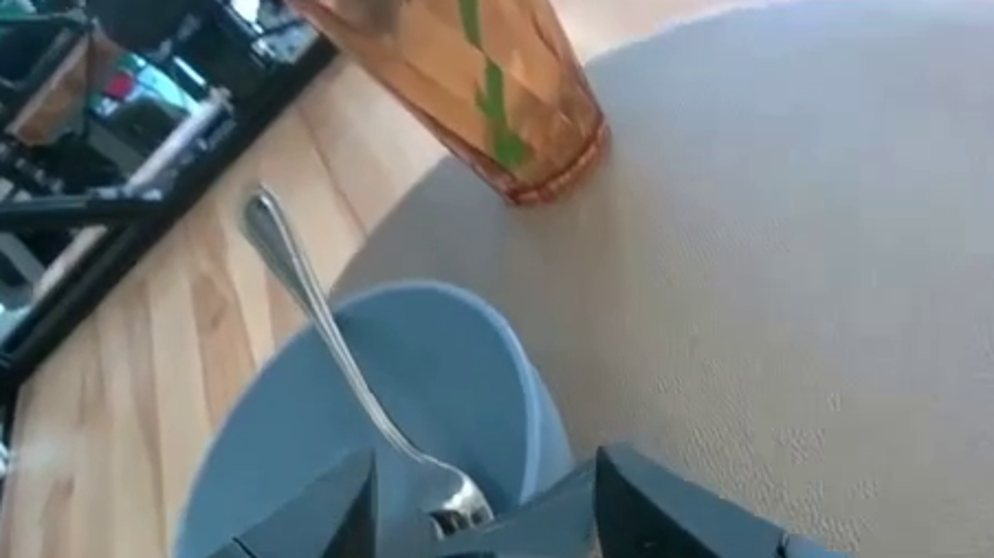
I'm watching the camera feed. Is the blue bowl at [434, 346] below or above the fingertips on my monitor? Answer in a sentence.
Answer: In the image, the blue bowl at [434, 346] is above the fingertips.
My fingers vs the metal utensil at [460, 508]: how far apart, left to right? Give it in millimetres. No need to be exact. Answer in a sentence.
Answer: The left/right gap between the gripper fingers and the metal utensil at [460, 508] measures 1 mm left.
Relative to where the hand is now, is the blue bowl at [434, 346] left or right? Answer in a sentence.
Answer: From the hand's current position, the blue bowl is to the left.
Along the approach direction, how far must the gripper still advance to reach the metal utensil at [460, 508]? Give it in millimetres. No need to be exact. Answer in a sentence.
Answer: Counting only the direction the gripper points, the metal utensil at [460, 508] is ahead of the jaw tips by 123 mm.
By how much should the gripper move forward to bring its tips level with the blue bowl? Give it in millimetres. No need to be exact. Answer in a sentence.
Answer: The forward offset of the blue bowl from the gripper's fingertips along the gripper's pointing direction is 146 mm.
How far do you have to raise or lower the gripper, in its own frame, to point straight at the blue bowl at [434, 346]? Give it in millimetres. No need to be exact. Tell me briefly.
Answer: It's 28 mm down.
